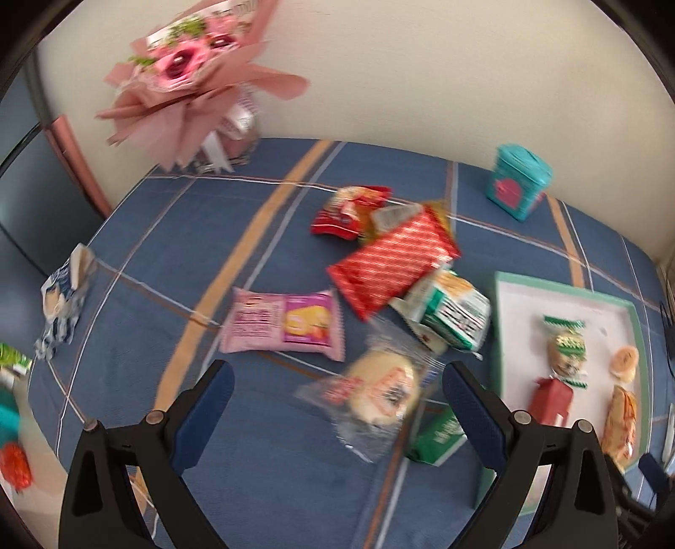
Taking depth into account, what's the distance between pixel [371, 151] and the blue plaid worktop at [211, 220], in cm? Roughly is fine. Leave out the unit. 28
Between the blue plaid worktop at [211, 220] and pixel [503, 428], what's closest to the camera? pixel [503, 428]
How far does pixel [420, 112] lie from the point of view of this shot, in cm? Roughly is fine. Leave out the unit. 36
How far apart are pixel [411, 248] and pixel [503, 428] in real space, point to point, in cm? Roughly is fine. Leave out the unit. 19
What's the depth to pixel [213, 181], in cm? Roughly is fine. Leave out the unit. 38
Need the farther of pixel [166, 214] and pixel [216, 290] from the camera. pixel [166, 214]
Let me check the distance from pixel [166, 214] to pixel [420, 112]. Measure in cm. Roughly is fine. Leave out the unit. 46
